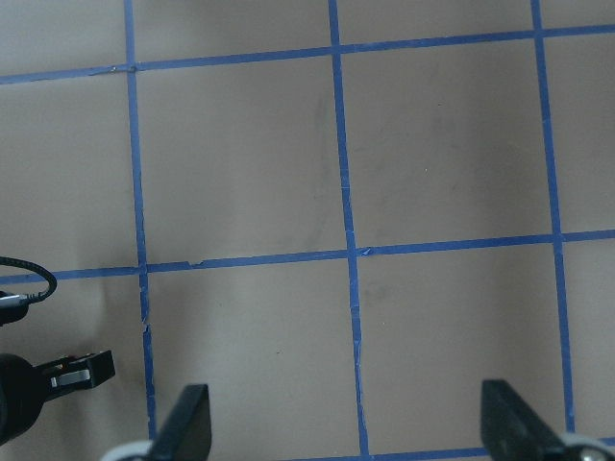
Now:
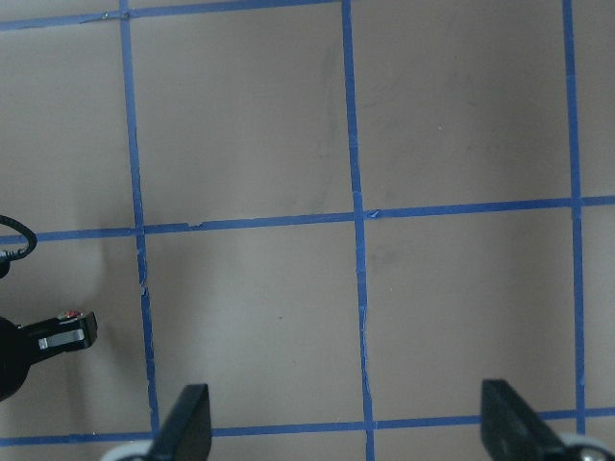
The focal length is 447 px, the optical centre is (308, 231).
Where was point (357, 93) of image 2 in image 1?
[349, 138]
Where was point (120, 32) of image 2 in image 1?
[127, 83]
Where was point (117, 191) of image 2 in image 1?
[121, 232]
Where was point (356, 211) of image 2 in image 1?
[349, 249]
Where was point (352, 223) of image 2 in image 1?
[345, 260]
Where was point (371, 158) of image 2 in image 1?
[362, 199]
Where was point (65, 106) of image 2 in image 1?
[73, 152]
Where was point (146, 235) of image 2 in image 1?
[149, 274]
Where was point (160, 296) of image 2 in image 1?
[161, 333]
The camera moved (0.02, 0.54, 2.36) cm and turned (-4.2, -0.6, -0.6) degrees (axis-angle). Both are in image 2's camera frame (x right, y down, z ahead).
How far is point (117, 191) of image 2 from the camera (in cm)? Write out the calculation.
In image 1: (121, 232)
Lens distortion: small
With the camera's turn undone = (121, 232) rotated by (4.2, 0.6, 0.6) degrees = (126, 197)
Disparity in x = 126 - 117 = 9 px, too small to triangulate
Estimated depth ~ 49.3 cm
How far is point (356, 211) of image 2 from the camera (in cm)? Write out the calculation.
In image 1: (349, 249)
Lens distortion: small
With the camera's turn undone = (349, 249) rotated by (4.2, 0.6, 0.6) degrees = (354, 217)
Disparity in y = 217 - 211 = 6 px, too small to triangulate
Estimated depth ~ 48.8 cm
